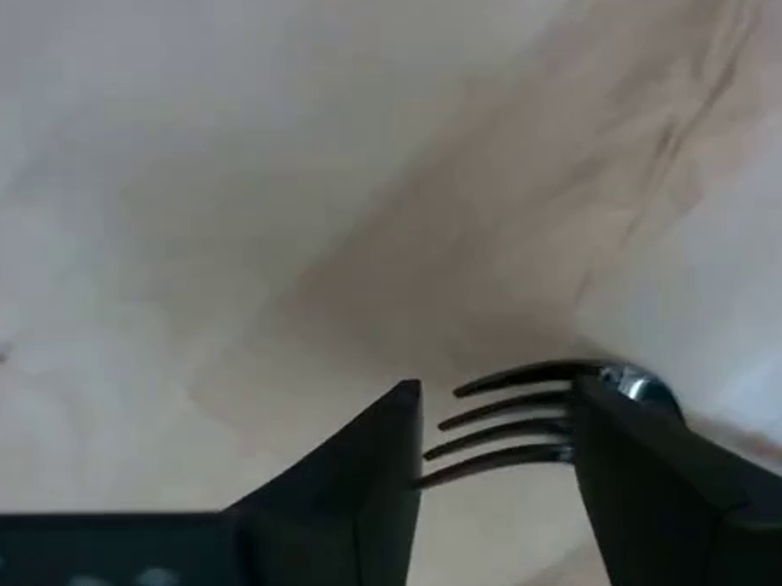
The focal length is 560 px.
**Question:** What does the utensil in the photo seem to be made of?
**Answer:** Shiny metal

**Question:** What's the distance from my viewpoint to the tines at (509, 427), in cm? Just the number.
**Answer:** 12.4

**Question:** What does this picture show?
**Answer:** A shiny fork lies near the dark jaws of a gripper, over a pale surface with brownish, marbled patches.

